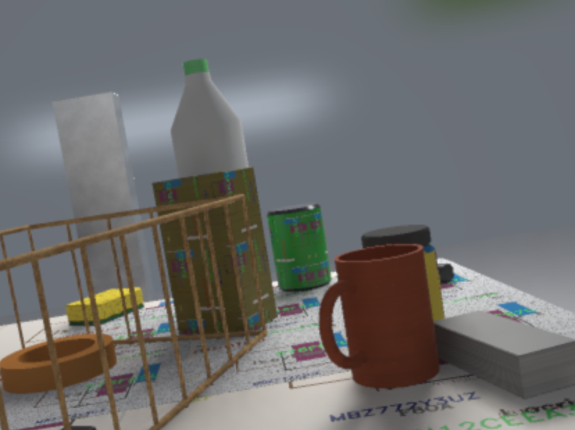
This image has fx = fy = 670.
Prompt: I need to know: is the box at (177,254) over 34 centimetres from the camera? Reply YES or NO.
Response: YES

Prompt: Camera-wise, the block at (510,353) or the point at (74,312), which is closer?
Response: the block at (510,353)

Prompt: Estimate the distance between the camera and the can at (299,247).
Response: 88 centimetres

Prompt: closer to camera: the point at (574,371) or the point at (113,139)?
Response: the point at (574,371)

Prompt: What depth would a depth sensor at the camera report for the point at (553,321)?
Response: 59 centimetres

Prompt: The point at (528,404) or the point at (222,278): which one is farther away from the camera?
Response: the point at (222,278)

